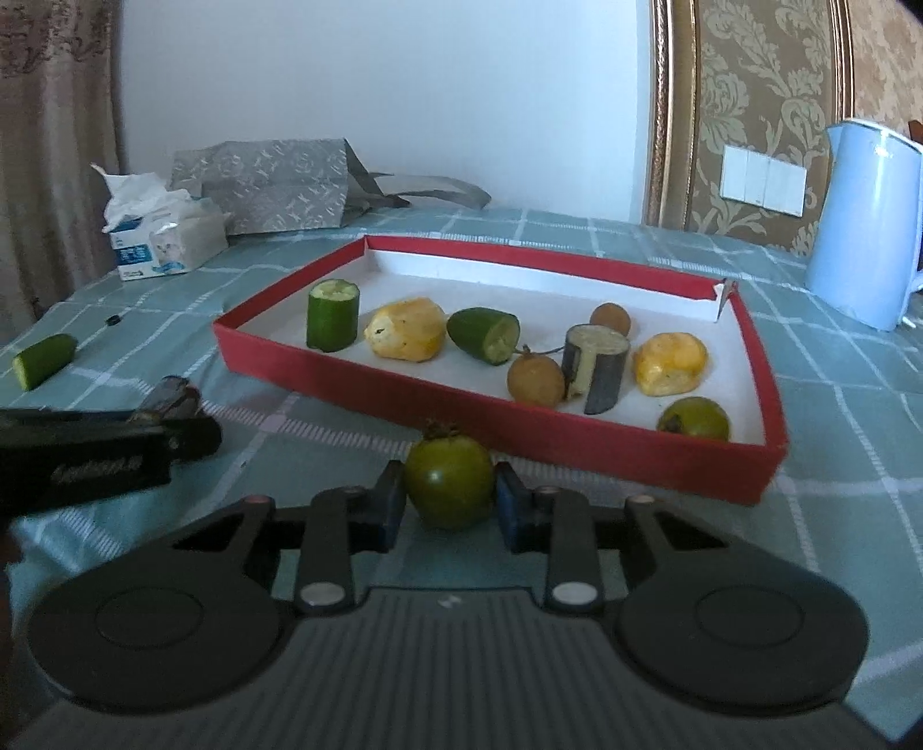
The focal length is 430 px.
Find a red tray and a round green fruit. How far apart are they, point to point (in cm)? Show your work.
Red tray: pixel (520, 434), depth ≈ 17.9 cm
Round green fruit: pixel (448, 482), depth ≈ 12.6 cm
Gap in the image plane ≈ 3.1 cm
Depth gap = 17.9 − 12.6 = 5.3 cm
Straight-line distance = √(gap in the image plane² + depth gap²) = √(3.1² + 5.3²) = 6.1 cm
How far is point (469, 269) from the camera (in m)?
0.356
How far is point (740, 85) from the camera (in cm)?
45.6
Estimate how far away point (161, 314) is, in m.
0.342
